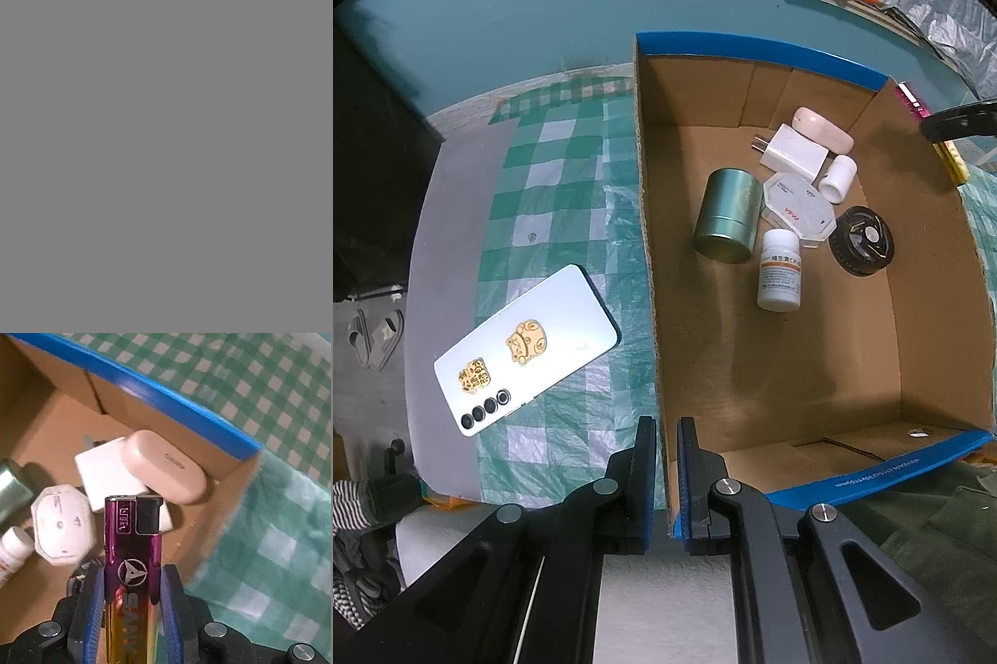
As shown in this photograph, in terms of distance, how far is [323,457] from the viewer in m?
0.628

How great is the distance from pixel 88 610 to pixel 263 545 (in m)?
0.210

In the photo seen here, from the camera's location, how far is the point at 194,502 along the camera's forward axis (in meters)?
0.261

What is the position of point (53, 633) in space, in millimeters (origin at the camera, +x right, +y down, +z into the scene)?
(-30, 37, 70)

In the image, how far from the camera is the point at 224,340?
0.631 metres

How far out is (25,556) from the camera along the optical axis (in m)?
0.230

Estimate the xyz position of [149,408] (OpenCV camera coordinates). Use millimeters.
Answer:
(-9, -59, 188)

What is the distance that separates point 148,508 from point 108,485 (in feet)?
0.410

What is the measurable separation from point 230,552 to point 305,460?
47.3 cm

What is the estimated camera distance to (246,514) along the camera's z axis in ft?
0.861

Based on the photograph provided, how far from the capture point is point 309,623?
25.4cm

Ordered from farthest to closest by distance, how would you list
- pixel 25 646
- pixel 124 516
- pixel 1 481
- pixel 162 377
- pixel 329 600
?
1. pixel 162 377
2. pixel 329 600
3. pixel 1 481
4. pixel 124 516
5. pixel 25 646

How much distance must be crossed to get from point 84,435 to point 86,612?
0.212 meters

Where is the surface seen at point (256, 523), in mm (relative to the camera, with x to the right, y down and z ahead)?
(84, 22, 262)

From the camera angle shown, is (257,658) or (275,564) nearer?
(257,658)

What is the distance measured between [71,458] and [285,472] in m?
0.202

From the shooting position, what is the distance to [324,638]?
0.252 m

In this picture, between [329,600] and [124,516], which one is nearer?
[124,516]

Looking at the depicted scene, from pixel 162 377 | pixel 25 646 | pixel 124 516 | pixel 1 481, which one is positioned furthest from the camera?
pixel 162 377

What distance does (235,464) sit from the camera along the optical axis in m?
0.194

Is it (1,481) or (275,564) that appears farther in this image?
(275,564)

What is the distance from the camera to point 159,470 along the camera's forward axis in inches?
8.66

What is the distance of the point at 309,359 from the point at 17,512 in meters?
0.736
